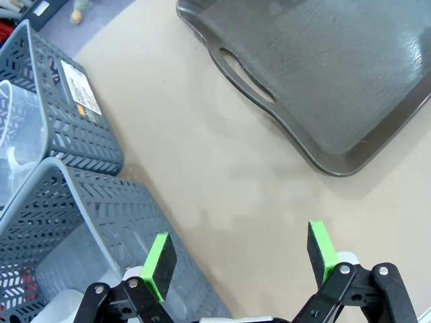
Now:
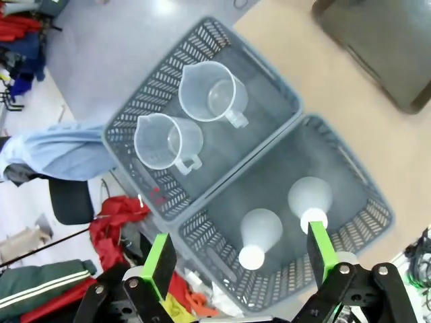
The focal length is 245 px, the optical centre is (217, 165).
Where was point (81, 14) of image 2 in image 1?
[56, 33]
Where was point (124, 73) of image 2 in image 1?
hidden
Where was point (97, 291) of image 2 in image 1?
on the gripper
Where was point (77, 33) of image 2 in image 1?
hidden
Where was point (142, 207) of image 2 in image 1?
hidden
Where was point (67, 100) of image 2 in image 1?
hidden
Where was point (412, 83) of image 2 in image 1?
[352, 118]
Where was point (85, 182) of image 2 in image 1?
hidden
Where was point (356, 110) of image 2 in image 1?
[224, 166]
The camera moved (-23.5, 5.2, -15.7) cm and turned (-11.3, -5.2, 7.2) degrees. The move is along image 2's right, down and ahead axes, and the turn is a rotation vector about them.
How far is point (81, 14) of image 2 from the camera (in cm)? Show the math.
Same point in image 1: (56, 33)
Lens distortion: too large to triangulate
Depth by eye ≈ 170.3 cm
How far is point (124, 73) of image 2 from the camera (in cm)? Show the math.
Same point in image 1: hidden, so can't triangulate
Depth by eye ≈ 160.4 cm
